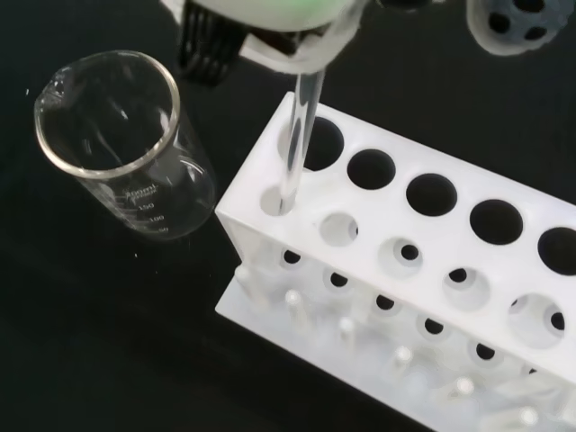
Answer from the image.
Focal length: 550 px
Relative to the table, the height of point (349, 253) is 85 mm.
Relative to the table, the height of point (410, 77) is 0 mm.
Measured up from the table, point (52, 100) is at 88 mm.
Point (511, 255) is 84 mm above the table.
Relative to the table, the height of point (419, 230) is 85 mm.
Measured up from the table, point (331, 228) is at 76 mm.
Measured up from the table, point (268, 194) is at 84 mm.
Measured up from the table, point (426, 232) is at 84 mm.
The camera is 308 mm above the table.
